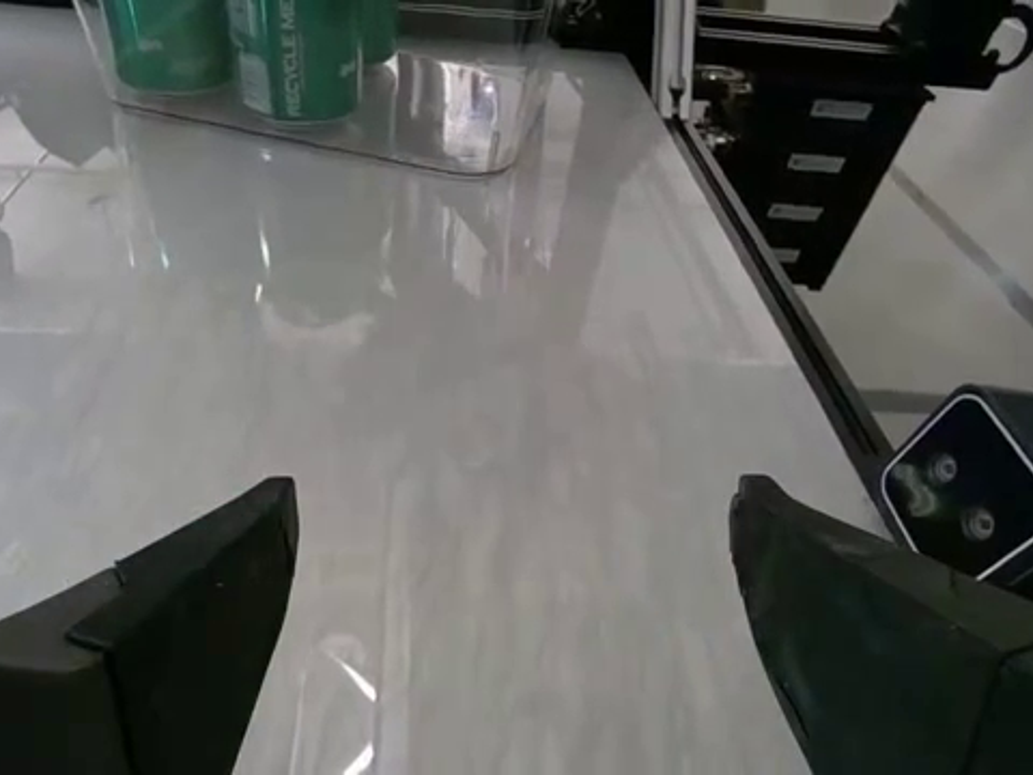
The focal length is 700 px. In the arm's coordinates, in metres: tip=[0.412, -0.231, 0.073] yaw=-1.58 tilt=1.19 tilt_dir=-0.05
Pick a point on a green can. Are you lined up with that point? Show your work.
Green can: at (298, 35)
Spot straight below the gripper: (465, 729)
Gap right in the picture ~ -0.086 m
Gap up in the picture ~ 0.306 m
Picture right, in the arm's axes = (cos(yaw), sin(yaw)) = (cos(-1.58), sin(-1.58)) = (-0.009, -1.000)
Picture up, in the arm's axes = (-sin(yaw), cos(yaw)) = (1.000, -0.009)
Move = gap right * picture right + gap up * picture up = -0.086 * (-0.009, -1.000) + 0.306 * (1.000, -0.009) = (0.307, 0.083) m
New position = tip + move = (0.412, -0.231) + (0.307, 0.083) = (0.719, -0.148) m
Distance to move = sqrt(0.307**2 + 0.083**2) = 0.318 m
Lined up (within 0.02 m)? 0.318 >= 0.02, so no
